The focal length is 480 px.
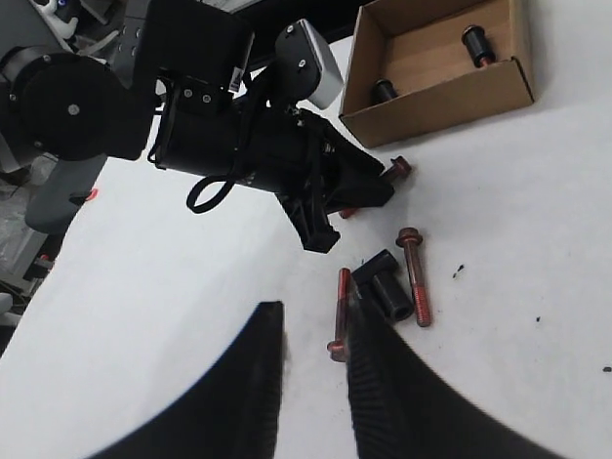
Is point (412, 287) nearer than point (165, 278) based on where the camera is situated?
Yes

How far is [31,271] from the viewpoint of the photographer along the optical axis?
7.419ft

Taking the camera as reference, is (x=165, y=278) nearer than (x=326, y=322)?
No

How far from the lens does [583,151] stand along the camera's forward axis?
1.076ft

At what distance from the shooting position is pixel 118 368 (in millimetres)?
506

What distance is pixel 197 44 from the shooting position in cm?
27.4

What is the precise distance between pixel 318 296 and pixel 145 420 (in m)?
0.198

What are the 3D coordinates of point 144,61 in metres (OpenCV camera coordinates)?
(-0.090, -0.094, 0.266)

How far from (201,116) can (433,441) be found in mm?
255

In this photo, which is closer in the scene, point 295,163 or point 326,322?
point 295,163

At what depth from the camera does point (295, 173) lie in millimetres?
326

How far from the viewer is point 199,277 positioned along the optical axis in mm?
504

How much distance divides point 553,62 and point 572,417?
271 millimetres

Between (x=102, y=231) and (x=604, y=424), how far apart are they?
2.047 feet

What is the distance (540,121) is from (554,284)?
0.135 m

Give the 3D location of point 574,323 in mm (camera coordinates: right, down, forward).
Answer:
(156, 55, 280)

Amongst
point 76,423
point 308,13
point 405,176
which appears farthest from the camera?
point 308,13

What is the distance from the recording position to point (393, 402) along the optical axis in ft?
0.255

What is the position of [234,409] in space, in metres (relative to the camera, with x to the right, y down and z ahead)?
(-0.011, 0.027, 0.074)

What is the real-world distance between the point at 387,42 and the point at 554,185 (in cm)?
27.0

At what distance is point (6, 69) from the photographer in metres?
0.259

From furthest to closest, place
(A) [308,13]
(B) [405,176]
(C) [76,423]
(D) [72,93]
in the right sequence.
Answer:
(A) [308,13], (C) [76,423], (B) [405,176], (D) [72,93]

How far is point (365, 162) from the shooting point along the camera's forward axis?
36.6cm
